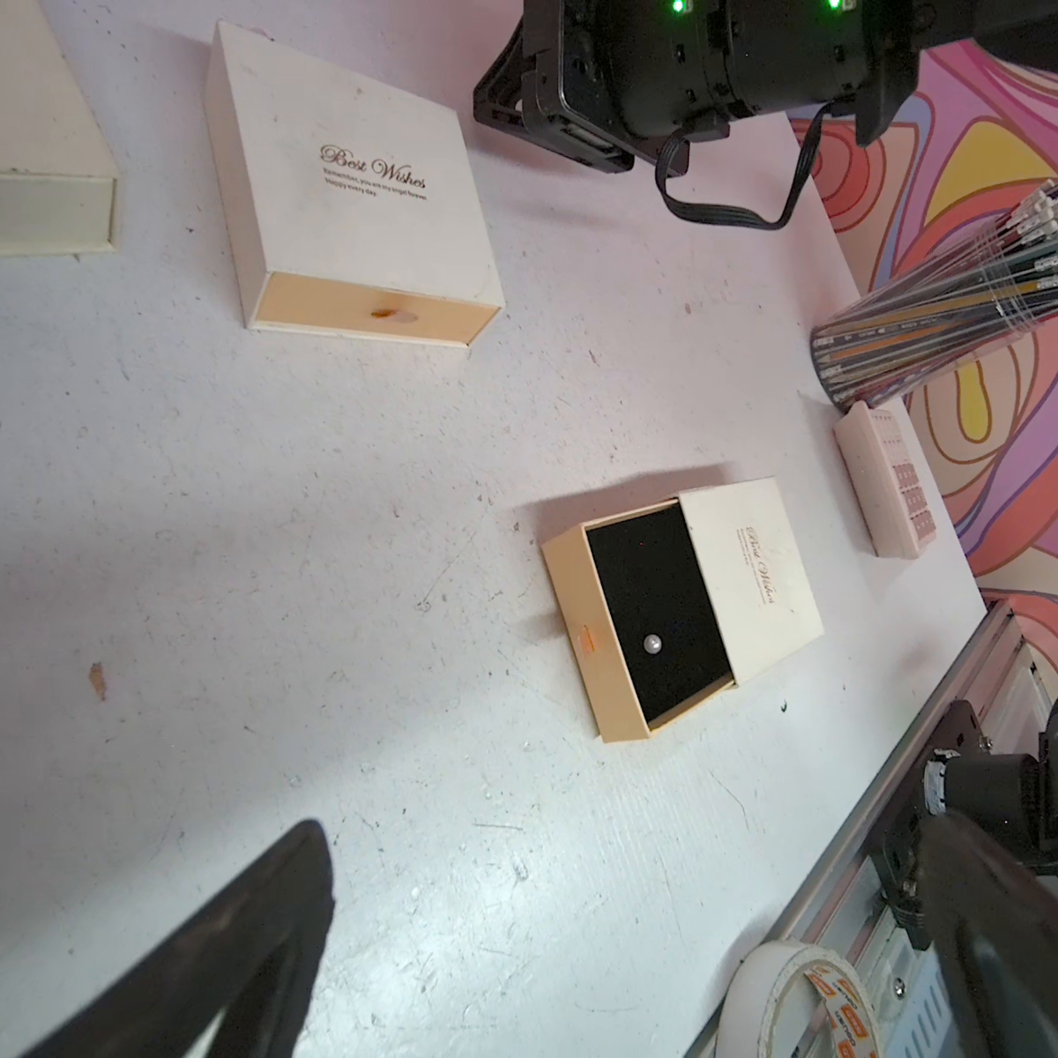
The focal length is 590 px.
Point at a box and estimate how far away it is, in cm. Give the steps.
Location: (681, 582)
Opposite edges: (654, 505), (715, 693)
Apparent span = sqrt((715 - 654)**2 + (693 - 505)**2) = 198 px
Actual span ~ 8.8 cm
Distance = focal length * actual span / apparent span = 590 * 8.8 / 198 = 26.2 cm
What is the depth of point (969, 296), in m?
0.420
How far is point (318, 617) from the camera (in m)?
0.204
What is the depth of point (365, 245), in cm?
21.6
